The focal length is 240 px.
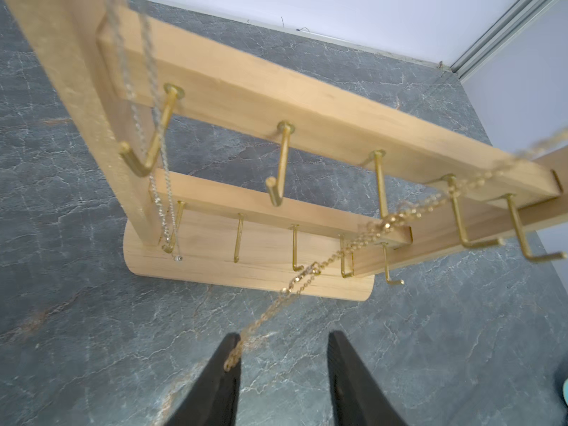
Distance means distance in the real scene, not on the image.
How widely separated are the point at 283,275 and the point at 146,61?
200 mm

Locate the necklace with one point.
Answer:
[306, 274]

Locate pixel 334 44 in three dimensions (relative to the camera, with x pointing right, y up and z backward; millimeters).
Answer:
(89, 281, -424)

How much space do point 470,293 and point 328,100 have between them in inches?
14.49

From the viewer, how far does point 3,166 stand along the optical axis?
199 millimetres

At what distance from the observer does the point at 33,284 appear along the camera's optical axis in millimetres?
181

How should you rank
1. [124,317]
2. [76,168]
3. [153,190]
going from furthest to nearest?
1. [76,168]
2. [124,317]
3. [153,190]

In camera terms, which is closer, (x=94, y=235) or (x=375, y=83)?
(x=94, y=235)

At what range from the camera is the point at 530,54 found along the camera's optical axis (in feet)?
1.551

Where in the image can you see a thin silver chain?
[158, 199]

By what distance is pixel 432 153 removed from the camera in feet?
0.324

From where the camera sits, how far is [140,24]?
6.9 centimetres

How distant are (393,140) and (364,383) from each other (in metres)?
0.078

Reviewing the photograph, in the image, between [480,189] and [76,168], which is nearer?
[480,189]

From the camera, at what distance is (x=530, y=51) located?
0.473 metres

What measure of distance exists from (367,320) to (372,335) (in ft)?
0.047

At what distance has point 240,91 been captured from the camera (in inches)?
3.02

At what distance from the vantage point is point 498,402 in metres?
0.287

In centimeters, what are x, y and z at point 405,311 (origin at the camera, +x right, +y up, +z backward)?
(14.3, -10.9, -28.5)
